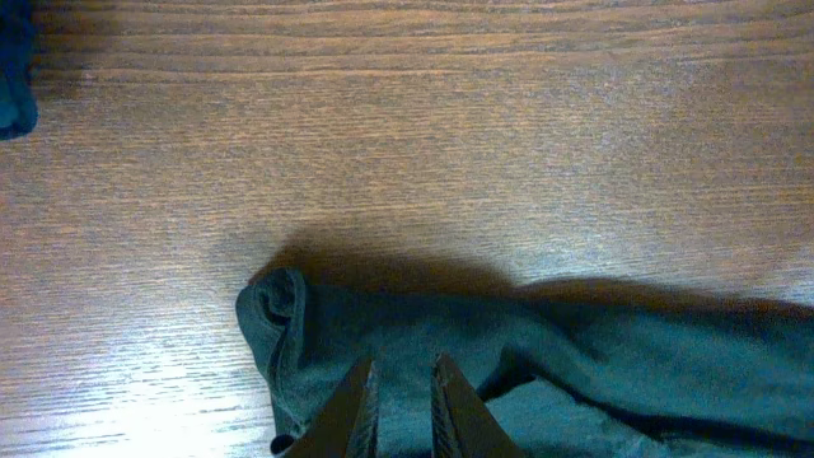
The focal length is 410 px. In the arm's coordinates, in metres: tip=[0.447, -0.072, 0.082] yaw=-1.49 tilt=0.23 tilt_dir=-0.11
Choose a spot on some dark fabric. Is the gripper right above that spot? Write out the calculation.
Dark fabric: pixel (606, 382)
Where the gripper would land: (397, 261)
Error right in the picture ≈ 0.093 m
Error up in the picture ≈ -0.053 m
Picture right, in the arm's axes = (cos(yaw), sin(yaw)) = (cos(-1.49), sin(-1.49)) = (0.081, -0.997)
Picture up, in the arm's axes = (-sin(yaw), cos(yaw)) = (0.997, 0.081)
Move = error right * picture right + error up * picture up = 0.093 * (0.081, -0.997) + (-0.053) * (0.997, 0.081) = (-0.045, -0.097) m
Goal = tip + move = (0.447, -0.072) + (-0.045, -0.097) = (0.402, -0.169) m
Length of the move = sqrt((-0.045)^2 + (-0.097)^2) = 0.107 m
Lined up (within 0.02 m)? 0.107 >= 0.02, so no
